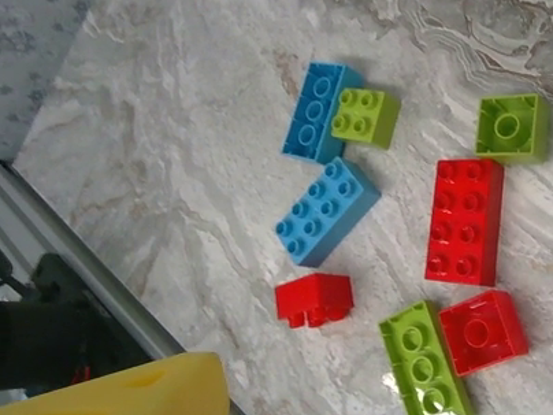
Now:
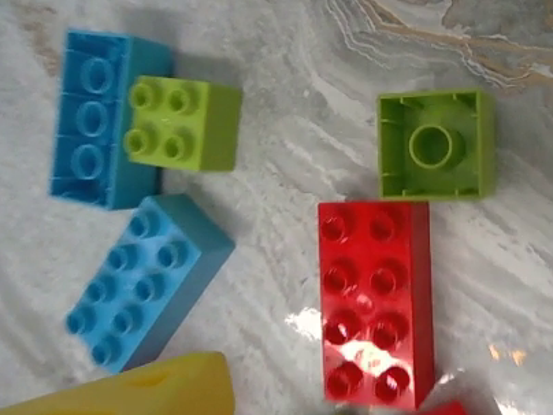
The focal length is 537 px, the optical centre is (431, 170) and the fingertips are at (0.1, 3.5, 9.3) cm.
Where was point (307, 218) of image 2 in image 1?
[428, 179]
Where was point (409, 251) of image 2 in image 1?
[488, 187]
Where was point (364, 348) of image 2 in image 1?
[452, 244]
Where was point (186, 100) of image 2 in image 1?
[370, 101]
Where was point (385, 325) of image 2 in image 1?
[467, 230]
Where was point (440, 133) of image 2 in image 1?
[513, 119]
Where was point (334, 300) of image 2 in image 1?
[439, 215]
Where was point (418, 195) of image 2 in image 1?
[496, 152]
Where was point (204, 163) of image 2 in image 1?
[374, 138]
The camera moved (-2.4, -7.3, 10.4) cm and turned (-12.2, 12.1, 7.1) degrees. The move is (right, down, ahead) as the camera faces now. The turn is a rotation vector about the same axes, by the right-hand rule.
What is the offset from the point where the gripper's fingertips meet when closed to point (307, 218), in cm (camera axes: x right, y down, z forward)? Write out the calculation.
Match in image 1: (428, 179)
Lens distortion: small
With the camera's turn undone = (428, 179) rotated by (12.2, -12.1, -7.1) degrees = (305, 70)
Parallax in y = 70 − 218 = -148 px
Pixels from centre = 70 − 170 = -100 px
Depth = (focal length × move down − pixels from centre × move ahead) / parallax = (537 × (-7.3) − (-100) × 10.4) / (-148) = (-3920.1 − (-1040)) / (-148) = -2880.1 / (-148) = 19.5 cm
Right of the camera = (x − centre x) × depth / focal length = (307 − 431) × 19.5 / 537 = -4.5 cm
Down from the camera = (y − centre y) × depth / focal length = (218 − 170) × 19.5 / 537 = 1.7 cm
Offset = (right, down, depth) − fingertips = (-4.5, 1.7, 19.5) − (0.1, 3.5, 9.3) = (-4.6, -1.8, 10.2) cm
Between the fingers? no
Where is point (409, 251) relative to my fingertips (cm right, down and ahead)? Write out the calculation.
Match in image 1: (488, 187)
Lens distortion: small
With the camera's turn undone = (488, 187) rotated by (12.2, -12.1, -7.1) degrees = (368, 71)
Parallax in y = 71 − 251 = -180 px
Pixels from centre = 71 − 170 = -99 px
Depth = (focal length × move down − pixels from centre × move ahead) / parallax = (537 × (-7.3) − (-99) × 10.4) / (-180) = (-3920.1 − (-1029.6)) / (-180) = -2890.5 / (-180) = 16.1 cm
Right of the camera = (x − centre x) × depth / focal length = (409 − 431) × 16.1 / 537 = -0.7 cm
Down from the camera = (y − centre y) × depth / focal length = (251 − 170) × 16.1 / 537 = 2.4 cm
Offset = (right, down, depth) − fingertips = (-0.7, 2.4, 16.1) − (0.1, 3.5, 9.3) = (-0.8, -1.1, 6.8) cm
Between the fingers? no
